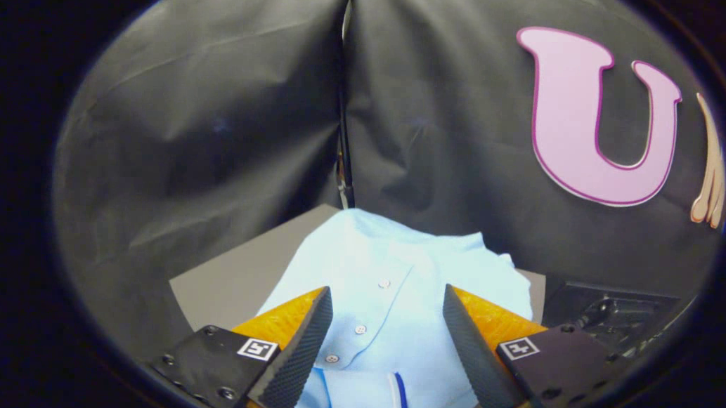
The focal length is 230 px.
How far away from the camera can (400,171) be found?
0.391 m

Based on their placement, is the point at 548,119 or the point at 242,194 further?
the point at 242,194

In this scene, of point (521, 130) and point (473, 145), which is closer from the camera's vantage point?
point (521, 130)

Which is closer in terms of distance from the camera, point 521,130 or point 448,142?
point 521,130

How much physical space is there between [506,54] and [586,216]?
30.9cm

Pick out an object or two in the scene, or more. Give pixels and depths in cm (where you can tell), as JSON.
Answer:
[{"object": "tabletop", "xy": [235, 278], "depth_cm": 22.2}, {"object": "pale blue shirt", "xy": [389, 270]}]

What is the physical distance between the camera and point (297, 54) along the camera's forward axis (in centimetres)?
27.9

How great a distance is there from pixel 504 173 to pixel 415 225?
20.3 cm

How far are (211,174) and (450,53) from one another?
416mm

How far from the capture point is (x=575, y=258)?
25.7 cm

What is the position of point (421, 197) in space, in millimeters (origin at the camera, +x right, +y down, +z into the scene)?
(102, -13, 397)

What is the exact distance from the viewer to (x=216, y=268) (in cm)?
23.3

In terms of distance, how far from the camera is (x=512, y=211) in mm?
311

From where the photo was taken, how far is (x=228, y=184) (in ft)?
1.082

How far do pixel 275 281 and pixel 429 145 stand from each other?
1.019ft

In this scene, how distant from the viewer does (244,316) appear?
0.175 m

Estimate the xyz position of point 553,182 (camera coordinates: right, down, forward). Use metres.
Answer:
(0.277, -0.037, 0.252)

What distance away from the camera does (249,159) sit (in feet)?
1.105
